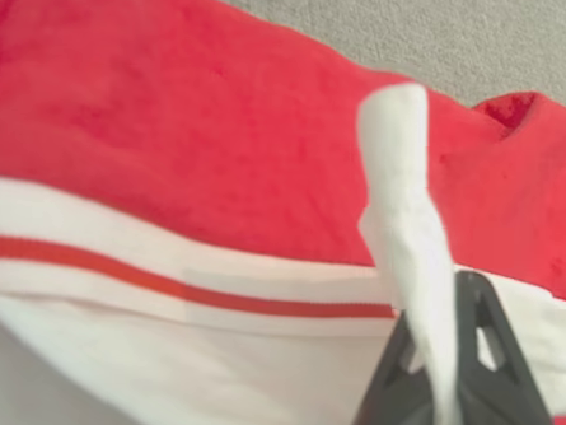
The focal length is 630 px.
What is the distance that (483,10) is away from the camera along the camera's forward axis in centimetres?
28.4

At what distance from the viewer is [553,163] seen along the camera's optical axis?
0.737 feet

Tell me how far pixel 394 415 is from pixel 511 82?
23.5cm

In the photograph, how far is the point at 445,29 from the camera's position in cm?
25.9

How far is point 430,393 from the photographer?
7.5 cm

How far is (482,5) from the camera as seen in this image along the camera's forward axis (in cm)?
28.7

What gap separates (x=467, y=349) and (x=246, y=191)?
0.081 meters

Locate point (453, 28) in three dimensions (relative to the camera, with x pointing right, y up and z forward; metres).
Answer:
(0.073, 0.080, 0.261)

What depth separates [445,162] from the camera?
20.3cm

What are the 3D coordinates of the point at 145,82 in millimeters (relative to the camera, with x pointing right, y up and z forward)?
(-27, 27, 141)

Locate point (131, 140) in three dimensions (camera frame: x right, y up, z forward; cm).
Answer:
(-2.8, 1.4, 13.3)

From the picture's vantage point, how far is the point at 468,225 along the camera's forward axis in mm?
193

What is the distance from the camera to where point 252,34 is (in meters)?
0.177

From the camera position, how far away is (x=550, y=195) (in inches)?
8.70
